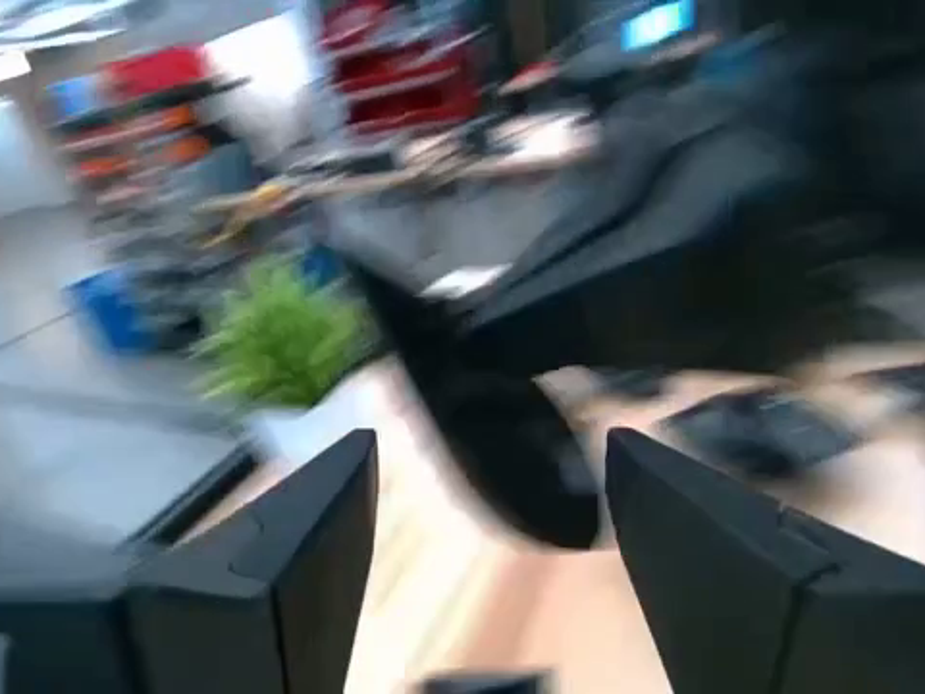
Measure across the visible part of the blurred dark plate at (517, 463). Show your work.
True size ≈ 8.0 cm
Edges: (396, 278), (585, 548)
Apparent size = √((585 − 396)² + (548 − 278)²) = 330 px
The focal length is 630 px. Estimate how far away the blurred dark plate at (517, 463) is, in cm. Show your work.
Depth = focal length × true size / apparent size = 630 × 8.0 / 330 = 15.3 cm
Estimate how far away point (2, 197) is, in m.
4.21
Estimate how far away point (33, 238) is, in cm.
442.3
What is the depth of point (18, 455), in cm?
265.1
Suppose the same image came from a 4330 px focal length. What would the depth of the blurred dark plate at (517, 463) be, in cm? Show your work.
Depth = focal length × true size / apparent size = 4330 × 8.0 / 330 = 105.0 cm
